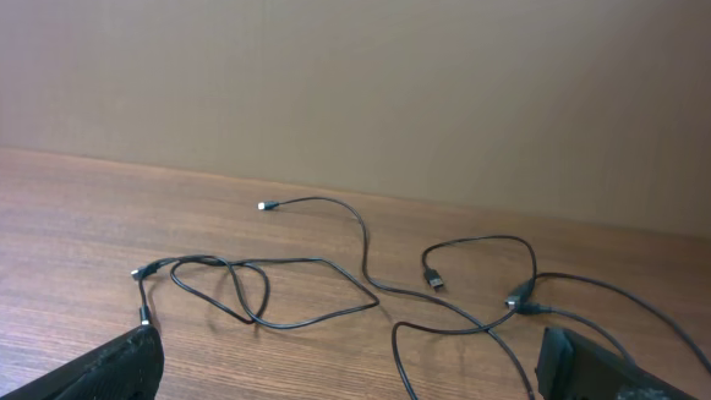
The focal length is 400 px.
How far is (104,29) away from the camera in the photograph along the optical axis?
0.582m

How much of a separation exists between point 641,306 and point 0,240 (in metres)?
0.710

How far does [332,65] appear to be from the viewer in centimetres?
56.1

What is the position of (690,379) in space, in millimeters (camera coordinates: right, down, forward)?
(291, 156, 340)

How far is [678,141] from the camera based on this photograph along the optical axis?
53.9cm

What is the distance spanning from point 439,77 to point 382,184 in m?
0.179

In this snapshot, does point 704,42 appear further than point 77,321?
Yes

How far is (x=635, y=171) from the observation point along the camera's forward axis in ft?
1.848

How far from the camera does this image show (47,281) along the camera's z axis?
383 mm

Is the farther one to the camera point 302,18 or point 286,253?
point 302,18

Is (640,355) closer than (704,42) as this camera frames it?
Yes

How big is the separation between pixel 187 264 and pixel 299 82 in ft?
0.983

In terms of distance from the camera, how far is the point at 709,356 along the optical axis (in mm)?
369

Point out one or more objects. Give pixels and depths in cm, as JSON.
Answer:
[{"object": "plain beige wall", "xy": [361, 66], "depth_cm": 55.6}]

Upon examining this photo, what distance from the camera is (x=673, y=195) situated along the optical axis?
0.569m

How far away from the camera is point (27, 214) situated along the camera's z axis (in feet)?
1.604

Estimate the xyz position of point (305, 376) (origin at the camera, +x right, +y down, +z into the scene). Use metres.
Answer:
(-0.039, 0.138, 0.310)

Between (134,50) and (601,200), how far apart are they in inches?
28.80
